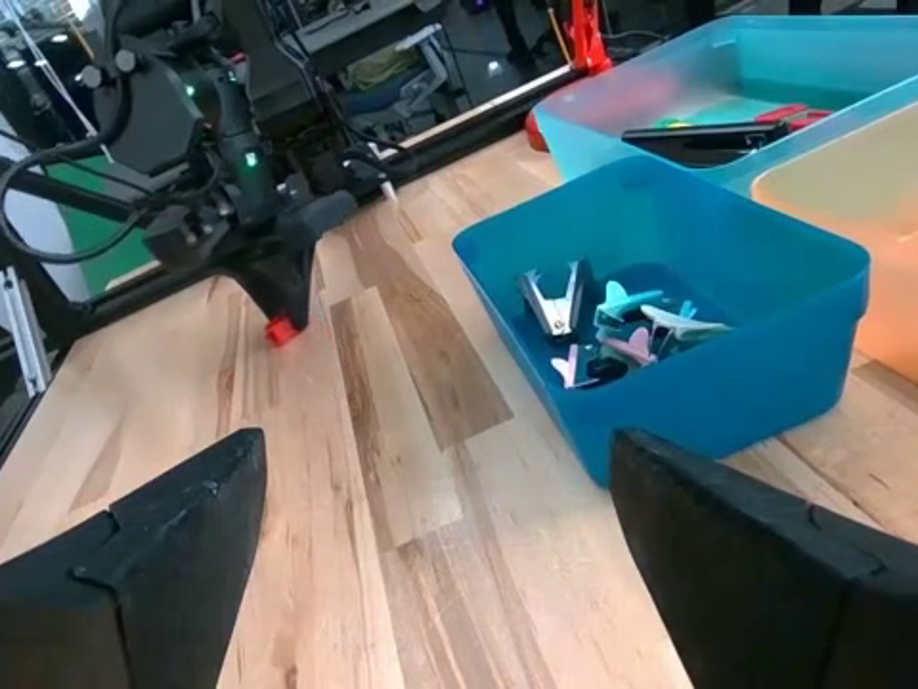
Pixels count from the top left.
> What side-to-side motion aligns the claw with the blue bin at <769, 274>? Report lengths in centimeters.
right: 16.3 cm
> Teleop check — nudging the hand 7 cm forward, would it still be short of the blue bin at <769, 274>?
yes
